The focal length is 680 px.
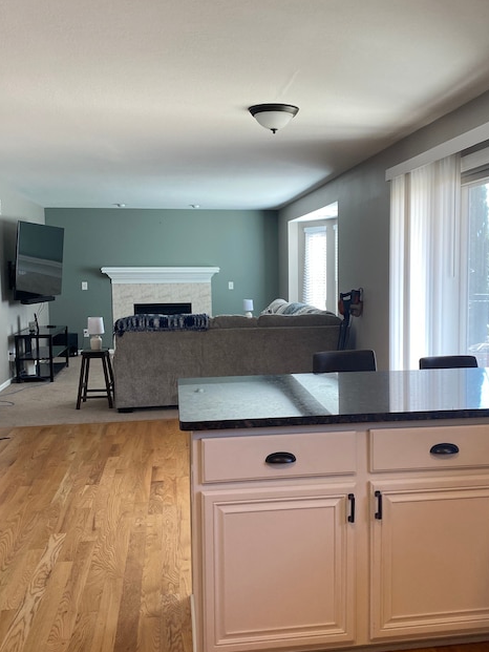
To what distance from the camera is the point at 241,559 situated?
2165mm

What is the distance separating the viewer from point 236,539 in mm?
2159

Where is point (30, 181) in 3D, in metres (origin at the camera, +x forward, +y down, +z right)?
(8.15, -1.71, -2.52)

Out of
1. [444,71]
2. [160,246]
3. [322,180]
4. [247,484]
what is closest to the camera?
[247,484]

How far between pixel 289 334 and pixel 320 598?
15.2 feet

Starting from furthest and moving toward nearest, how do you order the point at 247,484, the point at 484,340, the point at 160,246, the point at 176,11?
1. the point at 160,246
2. the point at 484,340
3. the point at 176,11
4. the point at 247,484

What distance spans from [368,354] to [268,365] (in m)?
3.11

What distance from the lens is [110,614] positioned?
264cm

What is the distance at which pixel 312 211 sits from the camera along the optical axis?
348 inches

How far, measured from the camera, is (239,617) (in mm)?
2180

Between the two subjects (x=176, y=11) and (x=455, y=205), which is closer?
(x=176, y=11)

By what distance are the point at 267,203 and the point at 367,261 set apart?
168 inches

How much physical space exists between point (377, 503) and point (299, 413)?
0.40 metres

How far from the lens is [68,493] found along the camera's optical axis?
13.4 ft

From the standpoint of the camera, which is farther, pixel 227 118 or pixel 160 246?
pixel 160 246

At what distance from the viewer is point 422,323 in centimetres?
534

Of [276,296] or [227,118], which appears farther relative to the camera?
[276,296]

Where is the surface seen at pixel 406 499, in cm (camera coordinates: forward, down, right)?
(222, 58, 54)

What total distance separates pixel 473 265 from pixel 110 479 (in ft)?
9.16

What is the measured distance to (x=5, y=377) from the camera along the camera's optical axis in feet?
26.4

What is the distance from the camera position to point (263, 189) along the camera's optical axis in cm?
875

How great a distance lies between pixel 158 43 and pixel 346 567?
8.11ft

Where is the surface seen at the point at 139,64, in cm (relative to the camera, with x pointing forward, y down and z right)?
(354, -135, -54)
